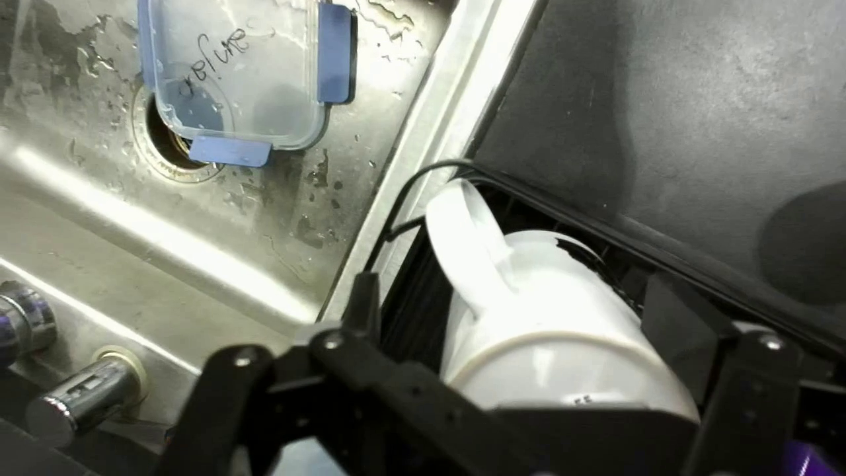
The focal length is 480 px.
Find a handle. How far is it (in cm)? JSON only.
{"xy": [471, 248], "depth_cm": 17.3}
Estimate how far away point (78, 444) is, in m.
0.427
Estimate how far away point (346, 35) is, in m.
0.415
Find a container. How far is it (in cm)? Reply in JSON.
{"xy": [233, 47], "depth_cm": 43.9}
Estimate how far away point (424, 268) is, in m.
0.294
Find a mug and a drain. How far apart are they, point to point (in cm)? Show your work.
Mug: pixel (547, 346), depth ≈ 14.2 cm
Drain: pixel (162, 147), depth ≈ 49.8 cm
Offset across the image ≈ 32.9 cm
Depth offset = 49.8 − 14.2 = 35.6 cm
Total distance = √(offset across the image² + depth offset²) = √(32.9² + 35.6²) = 48.5 cm
